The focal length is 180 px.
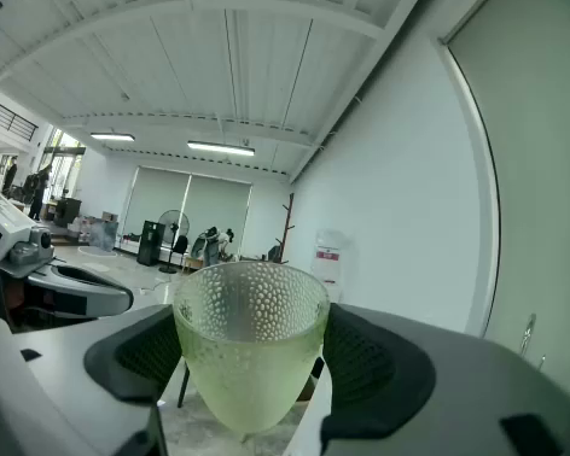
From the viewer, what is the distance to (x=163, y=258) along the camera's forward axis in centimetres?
371.8

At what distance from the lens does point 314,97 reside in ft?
6.191

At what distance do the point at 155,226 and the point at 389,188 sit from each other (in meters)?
4.189

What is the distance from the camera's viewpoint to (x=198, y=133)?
2880 millimetres

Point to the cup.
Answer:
(251, 332)

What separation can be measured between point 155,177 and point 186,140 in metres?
1.686

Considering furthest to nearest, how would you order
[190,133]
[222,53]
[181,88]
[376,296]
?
1. [190,133]
2. [181,88]
3. [222,53]
4. [376,296]

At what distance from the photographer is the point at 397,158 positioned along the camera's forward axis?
1.127 metres

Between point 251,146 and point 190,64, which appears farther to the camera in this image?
point 251,146

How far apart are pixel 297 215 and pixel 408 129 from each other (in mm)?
2751

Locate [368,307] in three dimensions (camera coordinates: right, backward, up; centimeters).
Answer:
(57.2, -116.4, -53.2)

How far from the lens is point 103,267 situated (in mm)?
2239

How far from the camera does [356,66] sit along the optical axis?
4.465 feet

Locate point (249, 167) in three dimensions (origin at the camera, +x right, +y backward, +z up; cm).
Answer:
(-87.0, -433.5, 152.7)

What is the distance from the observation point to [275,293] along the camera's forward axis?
108 mm

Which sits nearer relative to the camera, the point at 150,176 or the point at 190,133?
the point at 190,133

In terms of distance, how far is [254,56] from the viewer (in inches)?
53.00

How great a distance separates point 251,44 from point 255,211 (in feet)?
11.368
